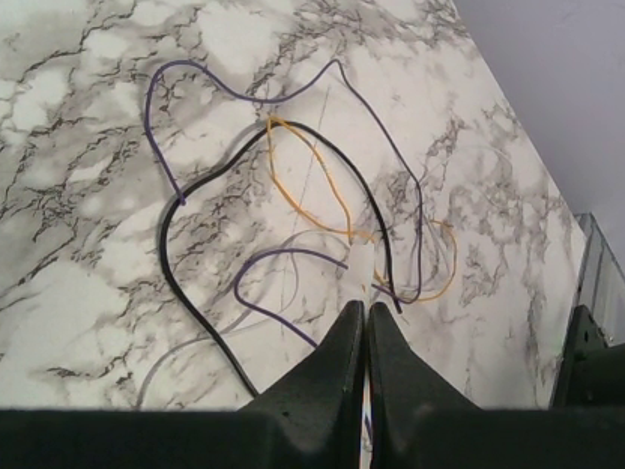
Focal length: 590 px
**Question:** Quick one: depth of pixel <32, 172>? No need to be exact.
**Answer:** Estimated at 0.22 meters.

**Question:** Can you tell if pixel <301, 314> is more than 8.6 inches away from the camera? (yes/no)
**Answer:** Yes

